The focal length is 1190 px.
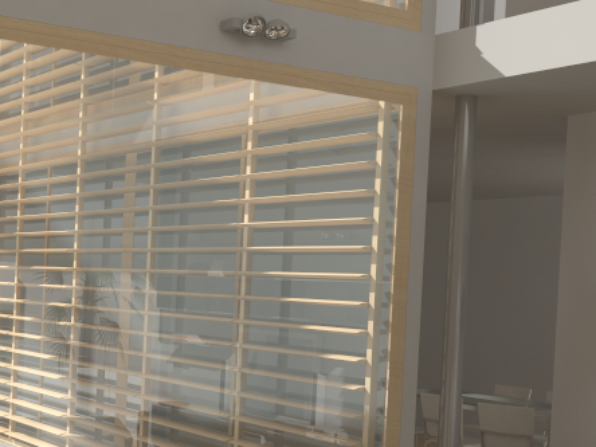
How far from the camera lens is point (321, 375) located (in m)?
6.18

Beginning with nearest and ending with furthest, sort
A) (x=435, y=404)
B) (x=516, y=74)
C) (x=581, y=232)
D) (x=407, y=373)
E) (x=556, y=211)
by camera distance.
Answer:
1. (x=516, y=74)
2. (x=407, y=373)
3. (x=581, y=232)
4. (x=435, y=404)
5. (x=556, y=211)

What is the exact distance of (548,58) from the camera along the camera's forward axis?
589 centimetres

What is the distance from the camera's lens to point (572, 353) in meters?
7.06

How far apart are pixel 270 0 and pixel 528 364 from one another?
24.8 feet

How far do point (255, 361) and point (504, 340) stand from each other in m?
7.48

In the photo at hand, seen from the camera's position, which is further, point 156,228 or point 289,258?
point 289,258

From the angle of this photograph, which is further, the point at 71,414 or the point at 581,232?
the point at 581,232

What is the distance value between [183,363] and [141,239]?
2.08 feet

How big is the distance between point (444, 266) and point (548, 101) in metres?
7.24

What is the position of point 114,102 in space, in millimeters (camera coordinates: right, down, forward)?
(-847, -554, 5581)

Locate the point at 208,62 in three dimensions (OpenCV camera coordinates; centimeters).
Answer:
(-43, -77, 586)

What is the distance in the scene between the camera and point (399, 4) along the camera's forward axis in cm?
651

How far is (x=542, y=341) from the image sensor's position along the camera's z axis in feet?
41.0

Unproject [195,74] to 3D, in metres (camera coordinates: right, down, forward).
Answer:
(-0.49, -0.71, 5.81)

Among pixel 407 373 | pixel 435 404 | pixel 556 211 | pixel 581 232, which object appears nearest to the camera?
pixel 407 373

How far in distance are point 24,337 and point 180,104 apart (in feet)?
4.42

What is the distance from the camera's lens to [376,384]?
638 centimetres

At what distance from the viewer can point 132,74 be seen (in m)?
5.63

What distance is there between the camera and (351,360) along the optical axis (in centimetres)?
629

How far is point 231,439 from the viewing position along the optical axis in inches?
231

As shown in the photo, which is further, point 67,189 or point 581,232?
point 581,232

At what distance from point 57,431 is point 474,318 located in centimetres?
863
